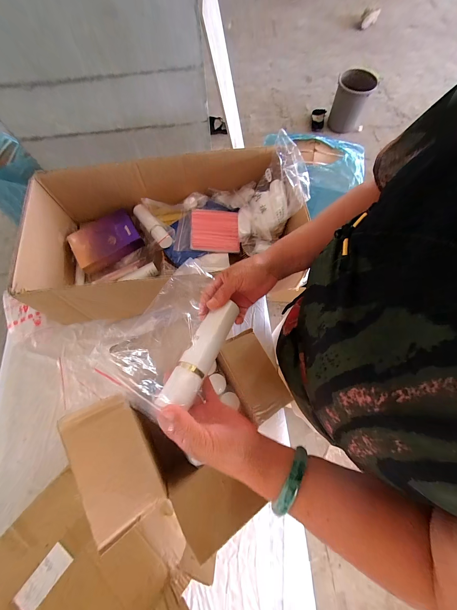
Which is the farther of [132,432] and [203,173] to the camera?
[203,173]

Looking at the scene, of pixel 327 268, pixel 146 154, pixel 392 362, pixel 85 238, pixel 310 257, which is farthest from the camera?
pixel 146 154

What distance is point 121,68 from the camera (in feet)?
1.917

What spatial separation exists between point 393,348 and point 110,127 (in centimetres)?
93.0

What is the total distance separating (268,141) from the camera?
3.173 feet

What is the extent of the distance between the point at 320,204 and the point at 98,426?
1016 mm

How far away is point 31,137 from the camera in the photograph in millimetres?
723

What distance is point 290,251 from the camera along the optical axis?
0.346m

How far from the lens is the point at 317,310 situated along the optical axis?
9.75 inches

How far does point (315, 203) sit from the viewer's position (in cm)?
93.9

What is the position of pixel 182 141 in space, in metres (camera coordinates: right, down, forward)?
(-0.152, -0.546, 0.775)

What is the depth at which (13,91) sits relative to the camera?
606mm

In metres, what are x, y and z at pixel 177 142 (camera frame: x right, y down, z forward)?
(-0.171, -0.547, 0.783)

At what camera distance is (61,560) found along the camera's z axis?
429 mm

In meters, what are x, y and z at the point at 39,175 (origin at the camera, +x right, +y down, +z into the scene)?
(-0.495, -0.338, 0.610)

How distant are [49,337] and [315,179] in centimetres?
105.5

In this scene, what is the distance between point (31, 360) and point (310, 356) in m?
0.772

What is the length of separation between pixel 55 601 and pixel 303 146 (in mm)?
1415

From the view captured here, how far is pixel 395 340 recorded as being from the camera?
0.587 feet

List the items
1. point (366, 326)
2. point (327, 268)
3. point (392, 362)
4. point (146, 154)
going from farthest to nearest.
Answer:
point (146, 154), point (327, 268), point (366, 326), point (392, 362)

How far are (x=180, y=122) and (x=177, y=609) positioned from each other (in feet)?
3.733

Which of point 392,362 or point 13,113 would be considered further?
point 13,113
